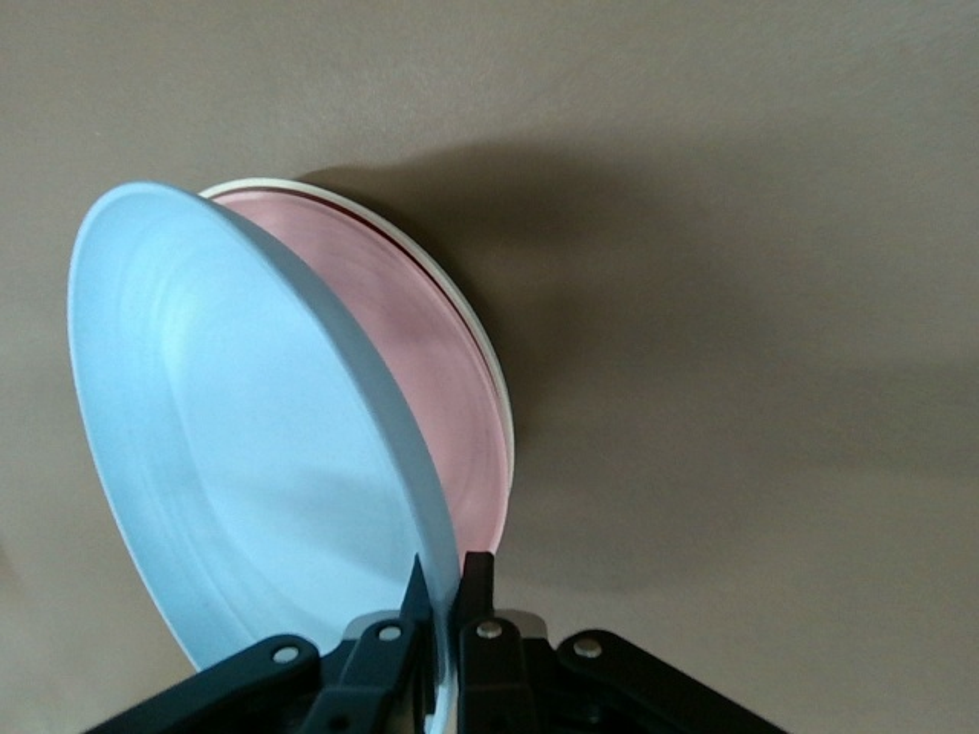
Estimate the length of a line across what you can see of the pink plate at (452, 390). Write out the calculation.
Physical size ≈ 15.2 cm
Edges: (288, 182), (508, 494)
Apparent size = √((508 − 288)² + (494 − 182)²) = 382 px
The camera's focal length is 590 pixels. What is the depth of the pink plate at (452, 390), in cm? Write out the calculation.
Depth = focal length × physical size / apparent size = 590 × 15.2 / 382 = 23.5 cm
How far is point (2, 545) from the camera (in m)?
0.53
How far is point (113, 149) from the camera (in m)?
0.29
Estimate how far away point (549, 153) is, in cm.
20.6
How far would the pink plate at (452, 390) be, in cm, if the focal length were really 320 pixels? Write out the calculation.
Depth = focal length × physical size / apparent size = 320 × 15.2 / 382 = 12.7 cm
